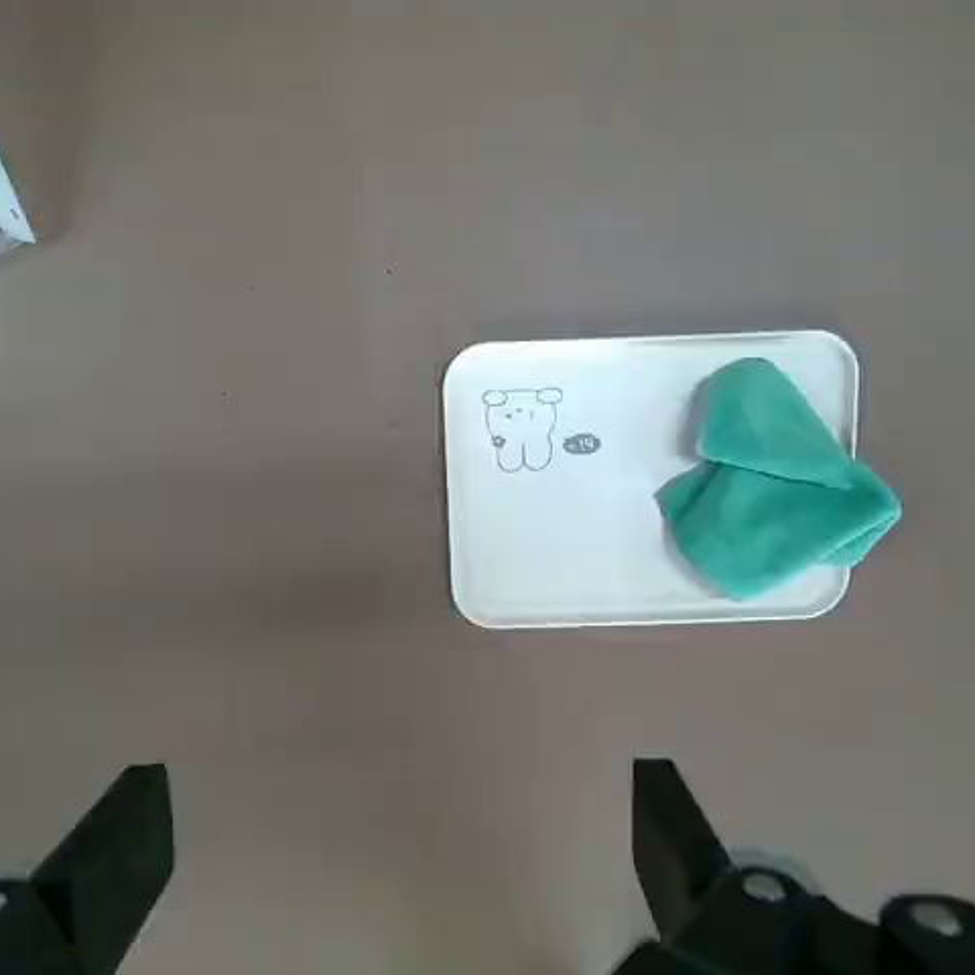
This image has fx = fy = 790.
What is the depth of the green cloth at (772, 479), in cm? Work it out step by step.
True size ≈ 13.6 cm
Endpoints: (686, 559), (828, 429)
Size in the image = sqrt((828 - 686)^2 + (559 - 429)^2) = 193 px
Depth = focal length * true size / size in the image = 790 * 13.6 / 193 = 55.7 cm
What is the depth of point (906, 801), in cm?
63.6
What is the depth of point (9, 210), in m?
0.558
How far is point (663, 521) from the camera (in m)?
0.605
